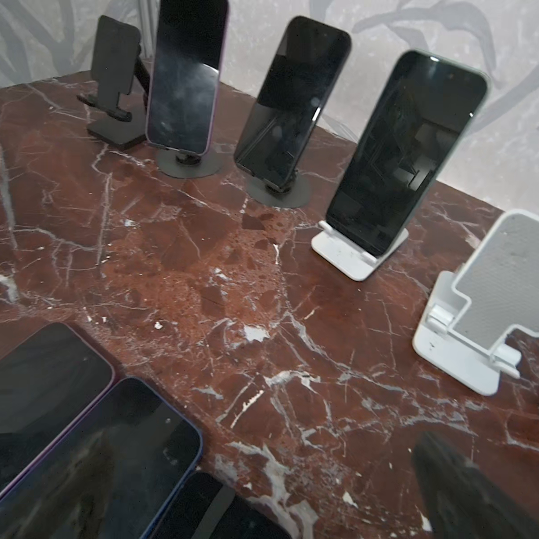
**Could you tell me the width of the dark phone at pixel (434, 92)? Answer in a sentence.**
Width-wise, the dark phone at pixel (434, 92) comes in at 6.8 cm.

**Tell me which of the round-based black stand at pixel (179, 165) and the dark phone at pixel (434, 92) sits nearer to the lens. Answer in a sentence.**
When the round-based black stand at pixel (179, 165) and the dark phone at pixel (434, 92) are compared by distance to the camera, the closer is the dark phone.

